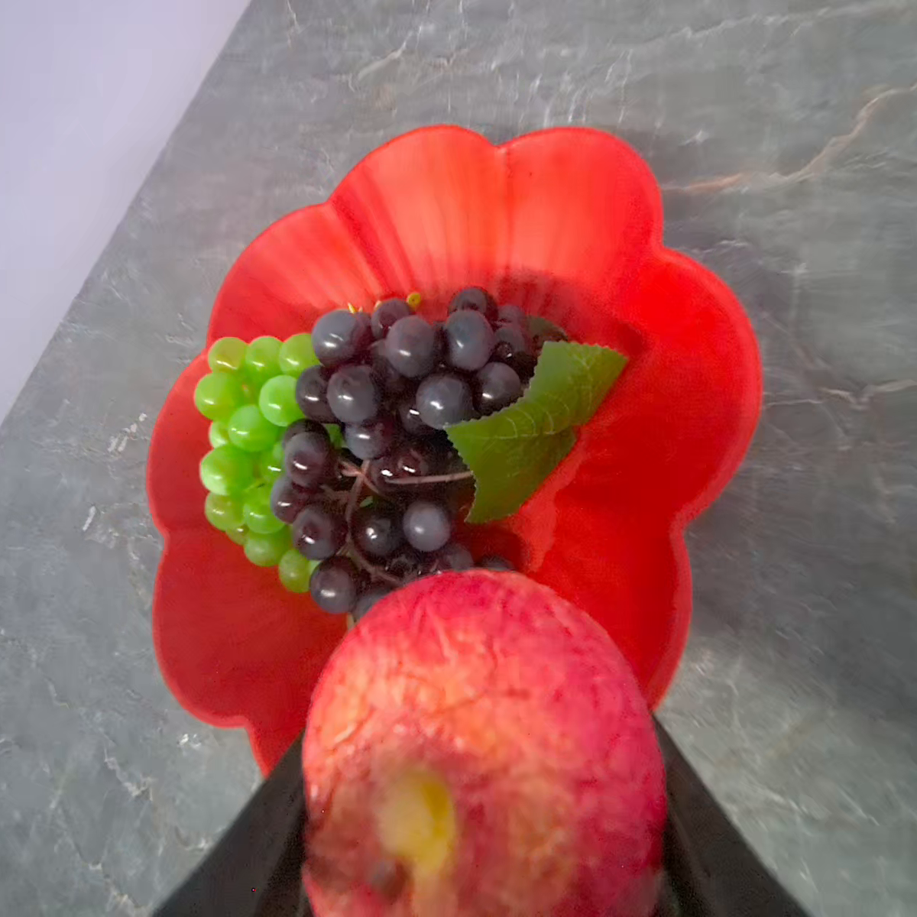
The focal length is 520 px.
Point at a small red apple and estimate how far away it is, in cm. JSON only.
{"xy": [482, 766], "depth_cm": 6.3}
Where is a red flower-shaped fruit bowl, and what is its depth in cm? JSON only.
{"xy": [533, 218], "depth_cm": 22.0}
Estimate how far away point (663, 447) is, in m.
0.171
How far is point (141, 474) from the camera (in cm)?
32.8
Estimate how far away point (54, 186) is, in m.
0.447
